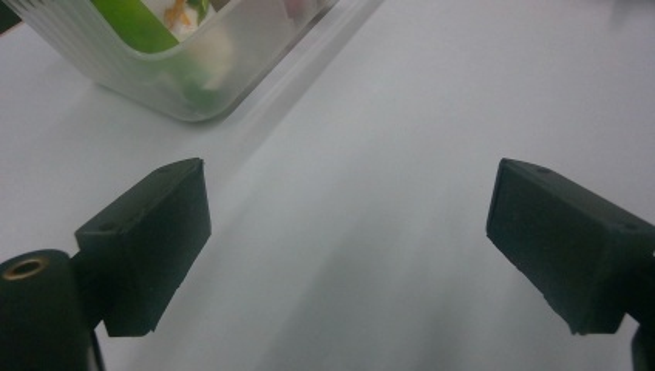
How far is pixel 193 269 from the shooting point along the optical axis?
14.3cm

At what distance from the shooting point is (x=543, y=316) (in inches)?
4.43

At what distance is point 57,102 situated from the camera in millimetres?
230

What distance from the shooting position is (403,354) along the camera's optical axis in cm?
11.3

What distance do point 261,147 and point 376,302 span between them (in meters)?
0.097

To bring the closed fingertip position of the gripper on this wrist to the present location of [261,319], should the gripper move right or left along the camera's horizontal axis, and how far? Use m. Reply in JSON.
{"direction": "left", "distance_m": 0.030}

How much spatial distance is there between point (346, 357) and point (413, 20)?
0.662 feet

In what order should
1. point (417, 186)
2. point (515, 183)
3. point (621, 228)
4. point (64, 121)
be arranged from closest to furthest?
1. point (621, 228)
2. point (515, 183)
3. point (417, 186)
4. point (64, 121)

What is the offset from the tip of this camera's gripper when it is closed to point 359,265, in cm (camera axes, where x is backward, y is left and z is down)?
(-2.5, -0.8, 3.6)

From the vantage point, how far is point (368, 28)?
220 mm

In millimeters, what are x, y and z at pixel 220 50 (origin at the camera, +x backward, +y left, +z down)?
(-164, 53, -66)

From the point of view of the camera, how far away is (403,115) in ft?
0.569

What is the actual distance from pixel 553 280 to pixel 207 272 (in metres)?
0.122

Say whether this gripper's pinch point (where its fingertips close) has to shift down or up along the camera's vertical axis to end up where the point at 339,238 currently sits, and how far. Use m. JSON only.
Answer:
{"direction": "down", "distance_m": 0.027}

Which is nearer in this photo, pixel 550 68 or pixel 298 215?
pixel 298 215

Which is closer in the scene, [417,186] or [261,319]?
[261,319]

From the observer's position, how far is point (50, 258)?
61 millimetres

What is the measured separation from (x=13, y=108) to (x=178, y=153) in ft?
0.500

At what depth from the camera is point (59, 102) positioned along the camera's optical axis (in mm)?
230

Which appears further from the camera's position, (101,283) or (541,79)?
(541,79)

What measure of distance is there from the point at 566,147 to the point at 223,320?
0.163m

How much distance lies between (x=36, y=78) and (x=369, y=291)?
295 millimetres

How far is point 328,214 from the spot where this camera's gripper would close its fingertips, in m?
0.044

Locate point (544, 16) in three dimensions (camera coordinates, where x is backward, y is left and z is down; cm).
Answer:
(-20.0, -13.1, -10.2)

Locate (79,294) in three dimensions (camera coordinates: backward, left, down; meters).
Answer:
(-0.056, 0.041, 0.018)

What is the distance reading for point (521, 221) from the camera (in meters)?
0.085

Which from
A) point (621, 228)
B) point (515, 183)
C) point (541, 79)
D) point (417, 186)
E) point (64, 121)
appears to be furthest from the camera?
point (64, 121)
